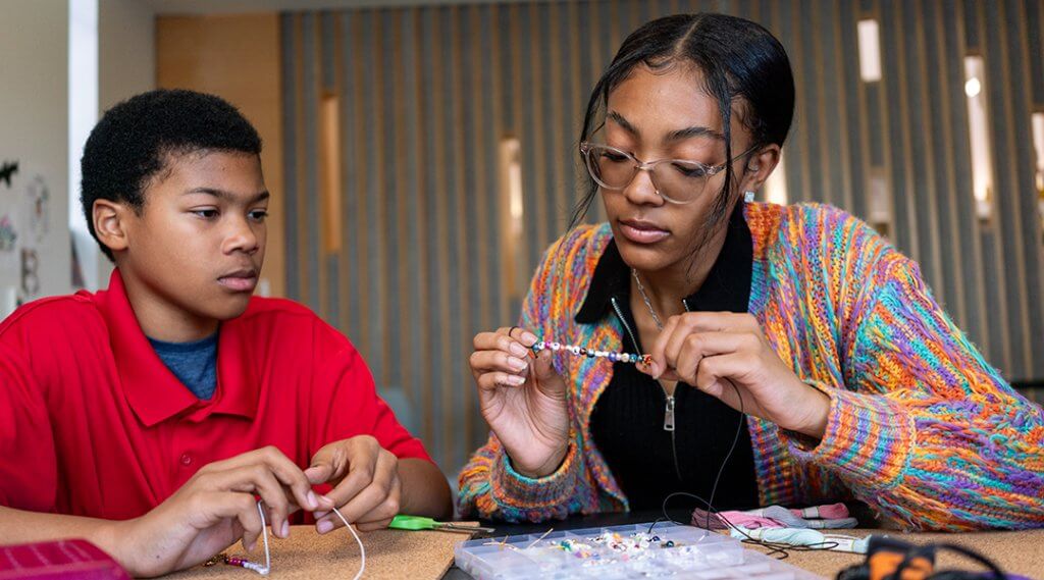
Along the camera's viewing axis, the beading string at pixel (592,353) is 129 centimeters out.
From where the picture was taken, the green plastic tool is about 128 centimeters away.
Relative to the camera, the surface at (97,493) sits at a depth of 137 centimeters.
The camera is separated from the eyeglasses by 136 centimeters.
